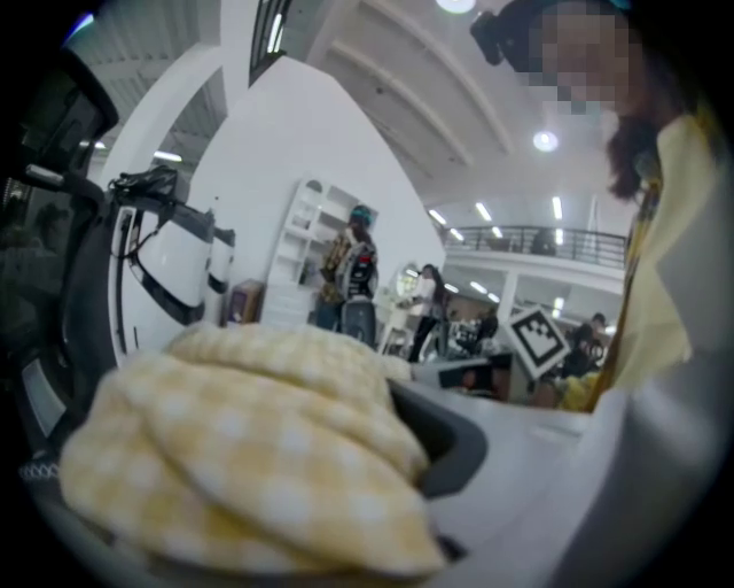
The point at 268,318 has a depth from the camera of 1.29 m.
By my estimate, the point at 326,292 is 1.38 m from the camera.
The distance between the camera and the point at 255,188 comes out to 1.37 m.
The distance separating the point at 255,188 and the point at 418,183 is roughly 6.61 m.
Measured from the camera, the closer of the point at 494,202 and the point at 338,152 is the point at 338,152.
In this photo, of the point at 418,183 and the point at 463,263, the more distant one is the point at 418,183.
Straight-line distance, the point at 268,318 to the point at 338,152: 2.04 m.
